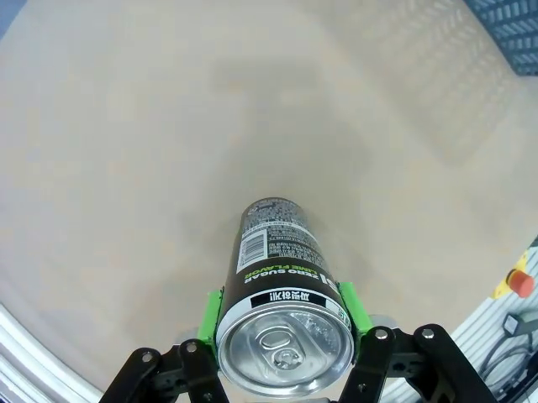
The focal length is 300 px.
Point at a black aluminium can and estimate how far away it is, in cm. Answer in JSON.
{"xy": [284, 339], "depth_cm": 10.7}
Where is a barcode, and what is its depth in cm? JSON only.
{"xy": [253, 251], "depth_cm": 14.1}
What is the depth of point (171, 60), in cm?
20.8
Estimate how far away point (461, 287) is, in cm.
28.4
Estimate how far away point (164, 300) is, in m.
0.264
